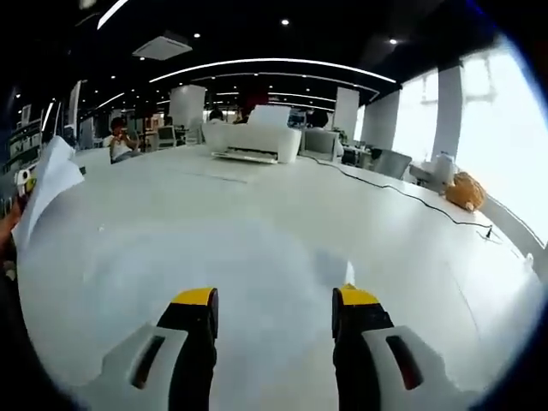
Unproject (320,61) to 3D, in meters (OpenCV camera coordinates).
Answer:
(0.988, -3.145, 2.812)

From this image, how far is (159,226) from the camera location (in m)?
0.245

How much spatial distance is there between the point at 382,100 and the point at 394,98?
0.806 metres

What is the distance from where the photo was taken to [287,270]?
202mm

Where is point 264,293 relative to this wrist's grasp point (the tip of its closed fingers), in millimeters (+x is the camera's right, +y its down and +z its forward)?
(-22, 30, 40)

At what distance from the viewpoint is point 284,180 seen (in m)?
0.523

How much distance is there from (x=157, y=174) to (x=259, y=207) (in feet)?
1.266

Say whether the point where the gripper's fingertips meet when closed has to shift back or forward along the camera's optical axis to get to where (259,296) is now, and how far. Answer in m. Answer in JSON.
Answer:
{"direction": "forward", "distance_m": 0.035}

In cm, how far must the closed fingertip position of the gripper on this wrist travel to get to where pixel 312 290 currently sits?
6.5

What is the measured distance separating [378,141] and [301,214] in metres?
5.221

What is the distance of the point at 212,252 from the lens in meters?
0.214

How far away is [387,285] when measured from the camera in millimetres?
179

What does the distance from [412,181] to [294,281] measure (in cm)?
292.3

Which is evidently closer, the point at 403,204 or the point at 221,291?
the point at 221,291

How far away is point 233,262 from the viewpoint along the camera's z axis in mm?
204

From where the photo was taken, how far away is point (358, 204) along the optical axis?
1.369 feet

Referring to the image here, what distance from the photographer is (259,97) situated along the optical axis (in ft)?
8.904

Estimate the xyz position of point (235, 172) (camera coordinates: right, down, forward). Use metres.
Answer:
(-0.122, -0.112, 0.546)

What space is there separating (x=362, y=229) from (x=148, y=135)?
4.938m

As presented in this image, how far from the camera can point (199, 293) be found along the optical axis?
8.9 centimetres

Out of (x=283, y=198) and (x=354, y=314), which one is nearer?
(x=354, y=314)

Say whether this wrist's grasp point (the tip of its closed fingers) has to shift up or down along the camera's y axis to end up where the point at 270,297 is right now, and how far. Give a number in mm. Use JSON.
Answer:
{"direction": "down", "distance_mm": 33}

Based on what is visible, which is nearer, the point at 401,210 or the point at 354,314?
the point at 354,314

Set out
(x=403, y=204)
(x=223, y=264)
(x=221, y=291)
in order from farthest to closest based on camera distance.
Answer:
1. (x=403, y=204)
2. (x=223, y=264)
3. (x=221, y=291)

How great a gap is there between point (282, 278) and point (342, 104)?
5.684 m

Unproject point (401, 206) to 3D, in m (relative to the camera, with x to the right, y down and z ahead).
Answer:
(0.382, -0.005, 0.448)

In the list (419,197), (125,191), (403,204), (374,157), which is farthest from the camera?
(374,157)
